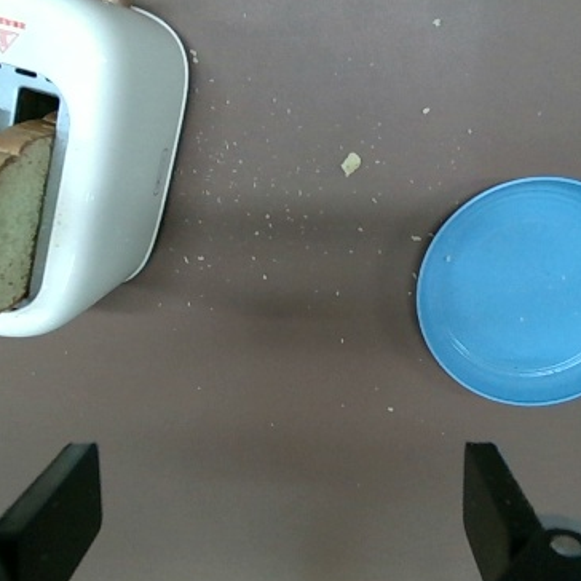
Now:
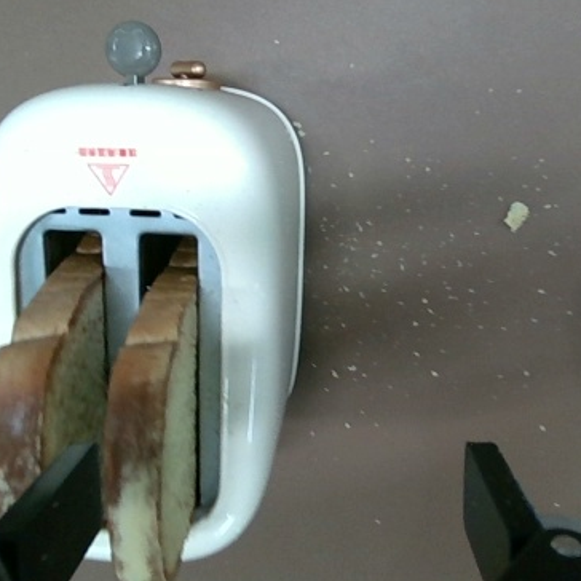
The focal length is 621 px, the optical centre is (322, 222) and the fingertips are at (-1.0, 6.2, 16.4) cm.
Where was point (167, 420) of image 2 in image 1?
out of view
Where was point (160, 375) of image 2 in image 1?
out of view
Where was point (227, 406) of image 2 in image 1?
[57, 224]
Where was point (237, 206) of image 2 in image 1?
[90, 82]
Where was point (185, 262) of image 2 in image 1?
[55, 120]
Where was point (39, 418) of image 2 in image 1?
out of view
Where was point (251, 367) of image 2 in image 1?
[81, 201]
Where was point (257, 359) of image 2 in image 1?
[87, 196]
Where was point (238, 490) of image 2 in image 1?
[55, 289]
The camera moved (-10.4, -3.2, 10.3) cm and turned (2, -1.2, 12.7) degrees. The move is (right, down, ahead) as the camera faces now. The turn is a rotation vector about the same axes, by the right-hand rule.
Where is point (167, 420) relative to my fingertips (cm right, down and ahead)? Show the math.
In image 1: out of view, so can't triangulate
Estimated depth: about 20.6 cm
Right of the camera = (x - centre x) * depth / focal length = (167 - 322) * 20.6 / 621 = -5.1 cm
Down from the camera = (y - centre y) * depth / focal length = (420 - 222) * 20.6 / 621 = 6.6 cm
From the fingertips = (right, down, depth) - fingertips = (-5.1, 6.6, 20.6) - (-1.0, 6.2, 16.4) = (-4.1, 0.4, 4.2) cm
Between the fingers? no
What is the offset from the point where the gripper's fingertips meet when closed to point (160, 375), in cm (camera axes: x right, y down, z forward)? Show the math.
In image 1: out of view, so can't triangulate
Estimated depth: about 20.7 cm
Right of the camera = (x - centre x) * depth / focal length = (160 - 322) * 20.7 / 621 = -5.4 cm
Down from the camera = (y - centre y) * depth / focal length = (375 - 222) * 20.7 / 621 = 5.1 cm
From the fingertips = (right, down, depth) - fingertips = (-5.4, 5.1, 20.7) - (-1.0, 6.2, 16.4) = (-4.4, -1.1, 4.3) cm
Between the fingers? no
